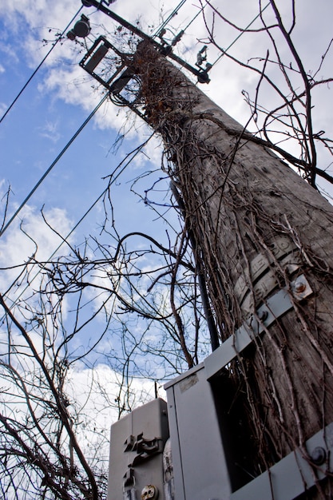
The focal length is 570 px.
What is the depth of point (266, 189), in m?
1.471
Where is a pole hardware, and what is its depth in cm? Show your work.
Location: (255, 326)
Edge pixels: (206, 371), (307, 279)
Span in the image = sqrt((307 - 206)**2 + (371 - 279)**2) = 137 px
Physical span ~ 29.0 cm
Depth = focal length * physical span / span in the image = 570 * 29.0 / 137 = 120.7 cm
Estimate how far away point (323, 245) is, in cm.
122.0
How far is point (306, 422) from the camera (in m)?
1.030
